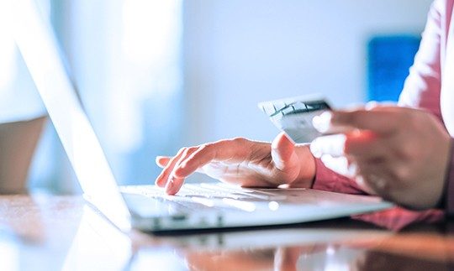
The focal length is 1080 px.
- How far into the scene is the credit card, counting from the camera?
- About 91.1 cm.
